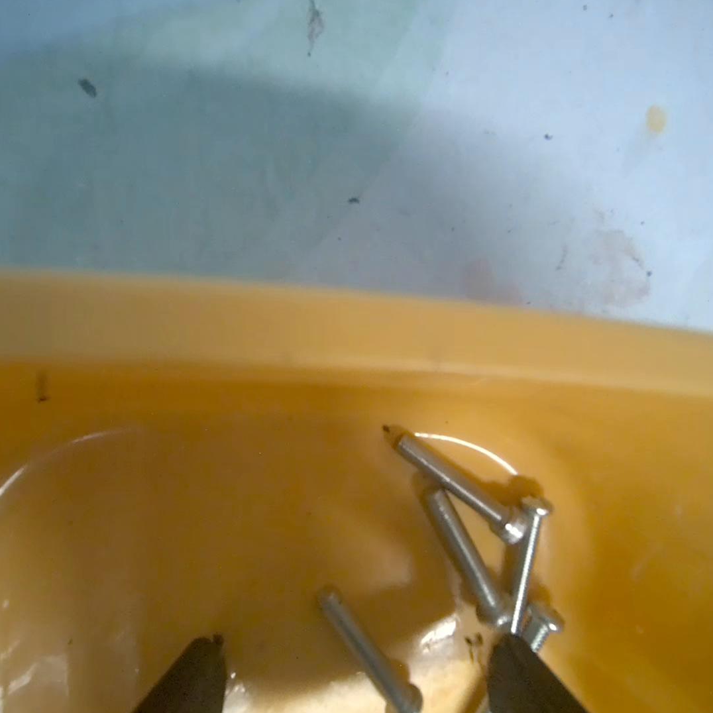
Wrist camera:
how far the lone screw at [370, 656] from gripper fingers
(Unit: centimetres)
0.8
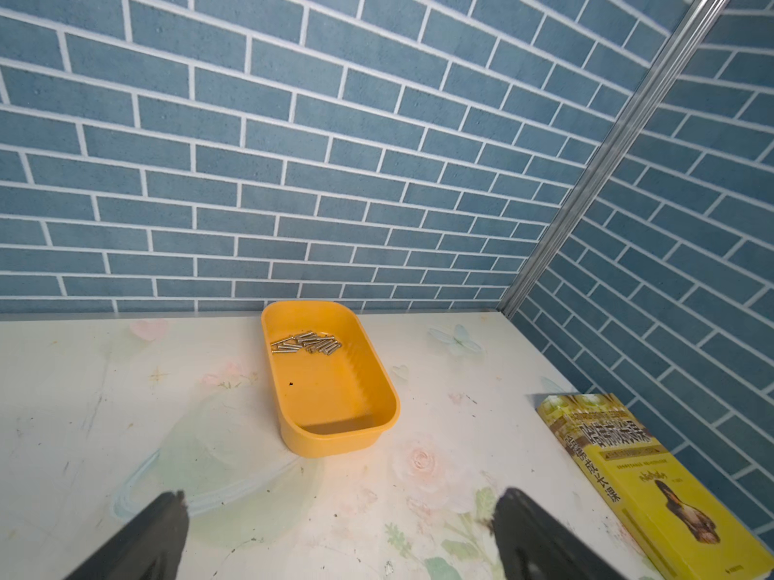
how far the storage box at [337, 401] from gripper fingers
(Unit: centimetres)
41.0
